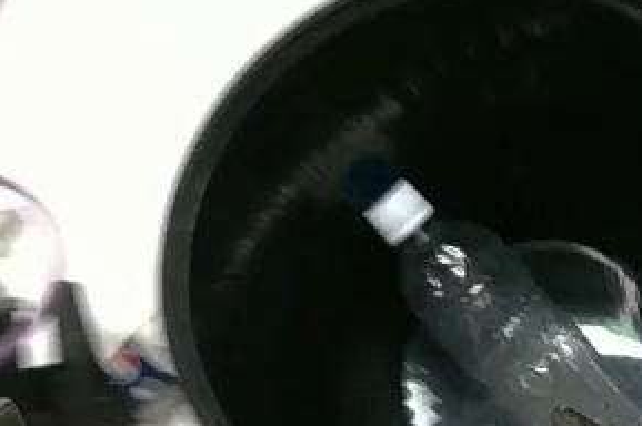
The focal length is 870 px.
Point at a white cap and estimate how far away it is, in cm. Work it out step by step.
Pixel: (398, 214)
Endpoints: (379, 231), (420, 194)
Size in the image = √((420 − 379)² + (231 − 194)²) = 55 px
True size ≈ 3.0 cm
Distance = focal length × true size / size in the image = 870 × 3.0 / 55 = 47.5 cm
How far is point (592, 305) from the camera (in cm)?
54.6
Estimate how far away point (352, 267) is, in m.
0.493
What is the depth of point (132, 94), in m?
0.756
